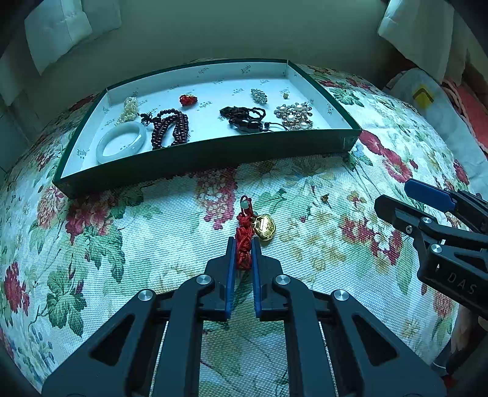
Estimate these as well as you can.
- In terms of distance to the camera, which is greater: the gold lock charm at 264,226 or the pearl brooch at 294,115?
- The pearl brooch
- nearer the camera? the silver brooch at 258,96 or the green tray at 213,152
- The green tray
